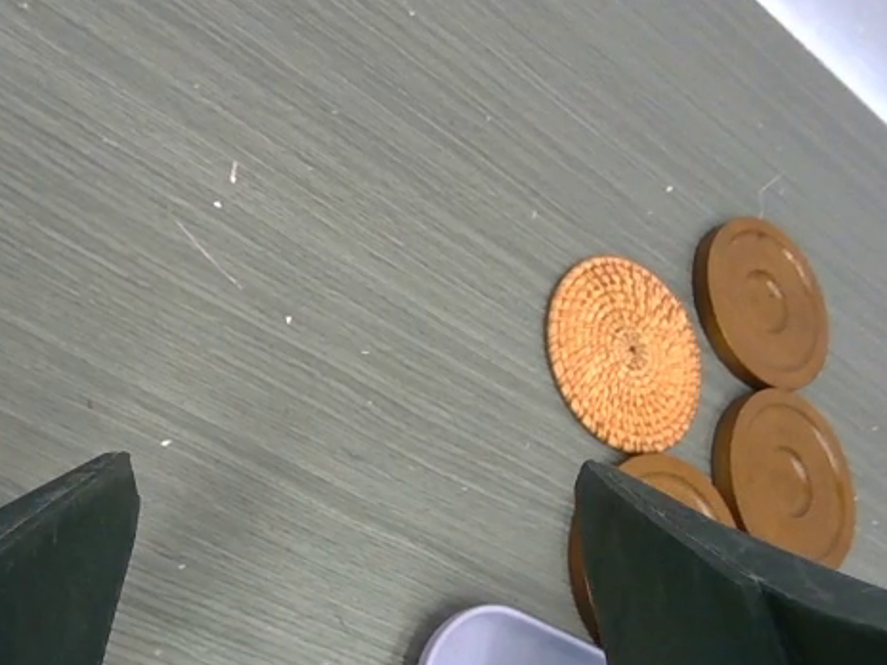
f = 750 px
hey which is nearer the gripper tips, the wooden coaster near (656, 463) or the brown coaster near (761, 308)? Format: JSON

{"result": "wooden coaster"}

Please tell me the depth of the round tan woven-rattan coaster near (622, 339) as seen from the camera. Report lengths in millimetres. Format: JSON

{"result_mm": 389}

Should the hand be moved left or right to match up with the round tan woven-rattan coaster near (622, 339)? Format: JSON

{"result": "right"}

